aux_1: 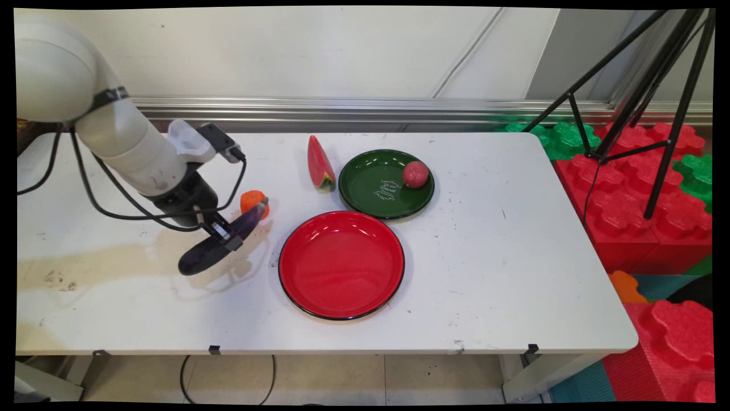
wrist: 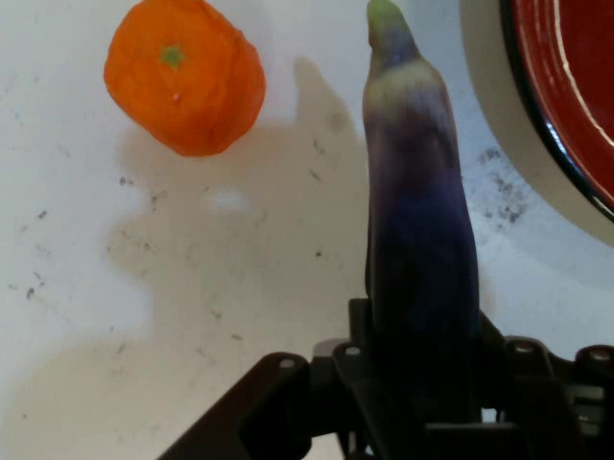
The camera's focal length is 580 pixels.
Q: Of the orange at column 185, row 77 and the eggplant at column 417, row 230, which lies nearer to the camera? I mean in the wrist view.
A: The eggplant
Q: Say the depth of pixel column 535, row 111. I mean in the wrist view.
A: 233 millimeters
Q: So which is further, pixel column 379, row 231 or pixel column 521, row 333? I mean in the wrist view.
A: Pixel column 521, row 333
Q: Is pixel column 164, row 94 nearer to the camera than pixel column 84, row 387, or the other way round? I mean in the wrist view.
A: Pixel column 164, row 94
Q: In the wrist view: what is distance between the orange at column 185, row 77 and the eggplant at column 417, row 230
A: 119 millimeters
